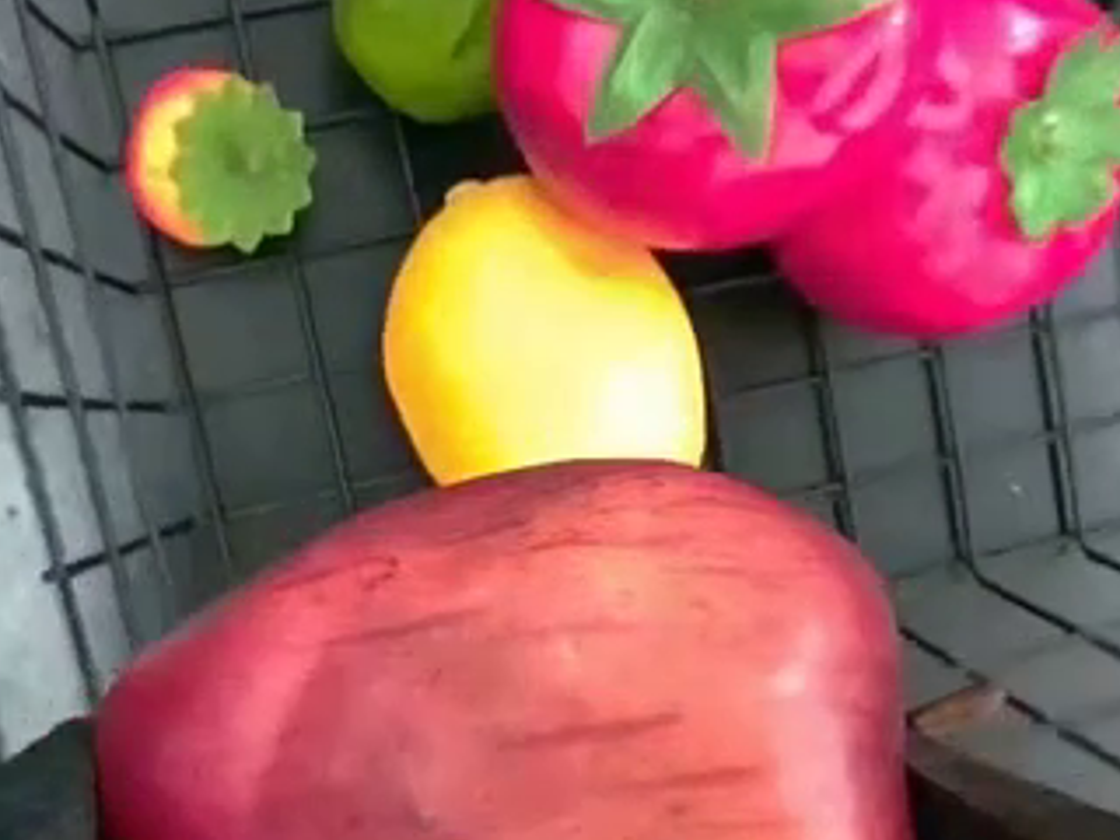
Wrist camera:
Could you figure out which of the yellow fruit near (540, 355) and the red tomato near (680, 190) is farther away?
the yellow fruit
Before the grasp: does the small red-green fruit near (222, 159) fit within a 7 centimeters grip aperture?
yes
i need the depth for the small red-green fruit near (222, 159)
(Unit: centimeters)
21.9 centimeters
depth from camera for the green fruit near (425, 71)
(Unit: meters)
0.211 meters
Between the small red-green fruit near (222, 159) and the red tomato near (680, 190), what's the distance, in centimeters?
9.4 centimeters
